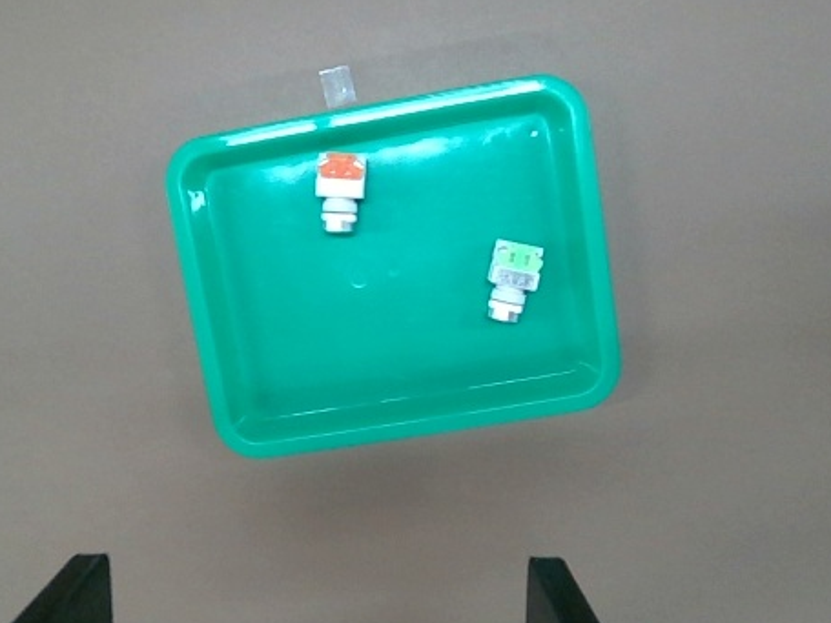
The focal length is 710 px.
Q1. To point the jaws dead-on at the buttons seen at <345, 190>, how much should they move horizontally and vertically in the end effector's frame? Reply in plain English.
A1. The in-plane displacement from the gripper axis to the buttons seen at <345, 190> amounts to 0.7 centimetres left and 11.8 centimetres up.

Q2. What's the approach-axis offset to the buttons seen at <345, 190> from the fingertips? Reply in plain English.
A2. Only counting the approach direction, the buttons seen at <345, 190> is forward of the fingertip plane by 39.3 centimetres.

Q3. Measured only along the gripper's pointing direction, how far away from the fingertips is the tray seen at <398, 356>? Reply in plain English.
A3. To be level with the tray seen at <398, 356>, the gripper must still advance 42.9 centimetres.

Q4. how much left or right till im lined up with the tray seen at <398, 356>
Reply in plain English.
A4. The off-center distance of the tray seen at <398, 356> from the gripper centerline is 3.6 centimetres right.

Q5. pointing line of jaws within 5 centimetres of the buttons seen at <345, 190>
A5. no

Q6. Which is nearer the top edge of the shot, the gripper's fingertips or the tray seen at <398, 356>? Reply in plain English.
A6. The tray seen at <398, 356> is closer to the top edge than the gripper's fingertips.

